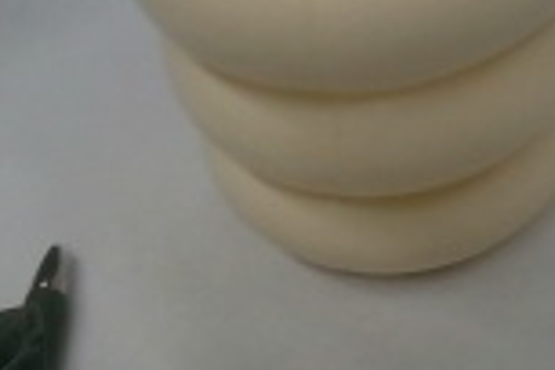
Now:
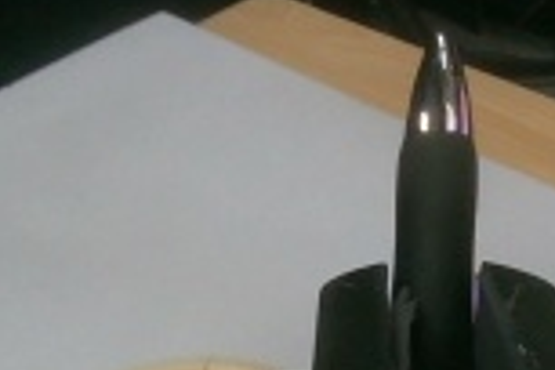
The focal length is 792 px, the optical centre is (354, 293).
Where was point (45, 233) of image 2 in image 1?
out of view
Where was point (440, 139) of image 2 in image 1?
out of view
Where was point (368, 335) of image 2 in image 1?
out of view
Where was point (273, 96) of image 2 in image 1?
out of view
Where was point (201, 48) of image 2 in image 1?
out of view
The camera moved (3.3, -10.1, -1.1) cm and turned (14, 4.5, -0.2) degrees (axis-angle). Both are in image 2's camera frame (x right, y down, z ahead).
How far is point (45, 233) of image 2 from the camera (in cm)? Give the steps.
In image 1: out of view, so can't triangulate
Depth by eye ≈ 40.2 cm
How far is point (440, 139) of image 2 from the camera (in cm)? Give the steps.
In image 1: out of view, so can't triangulate
Depth by eye ≈ 9.8 cm
